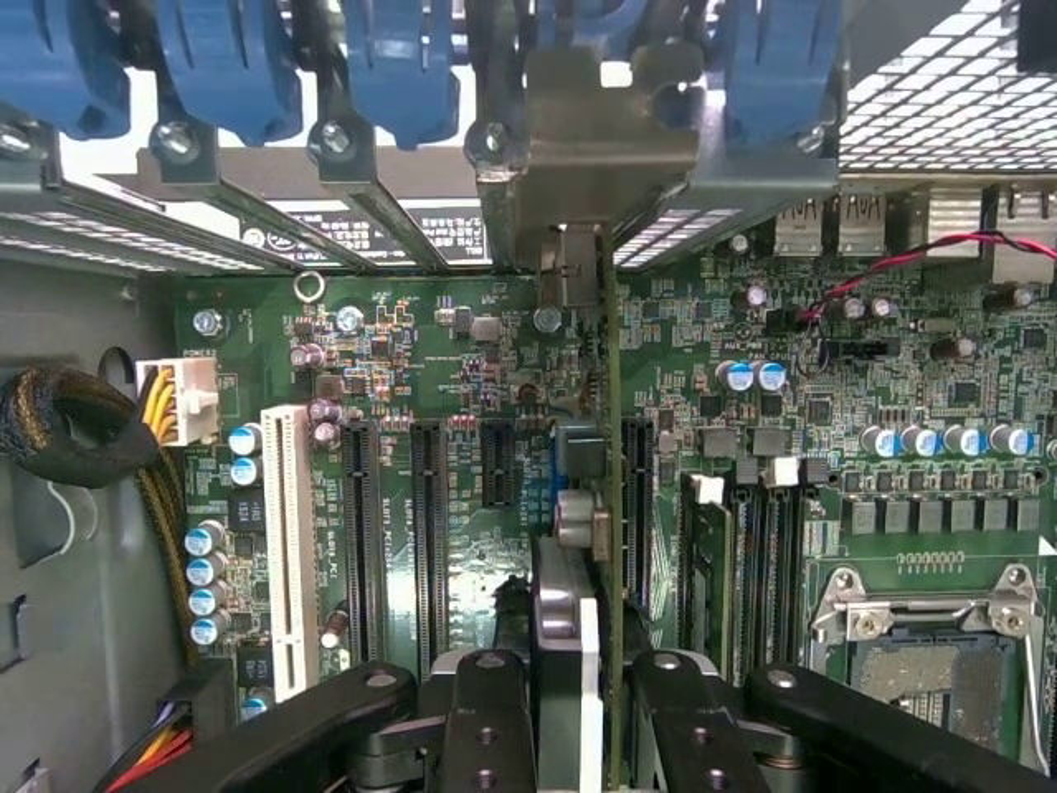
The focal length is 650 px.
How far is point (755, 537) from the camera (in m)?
0.20
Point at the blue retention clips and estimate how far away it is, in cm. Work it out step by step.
Position in the image: (395, 68)
Edge pixels: (350, 76), (452, 67)
Span in pixels = sqrt((452 - 350)^2 + (76 - 67)^2) = 102 px
True span ≈ 1.1 cm
Distance from the camera = focal length * true span / span in pixels = 650 * 1.1 / 102 = 7.0 cm
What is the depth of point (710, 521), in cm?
18.2
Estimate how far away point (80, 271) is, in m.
0.16
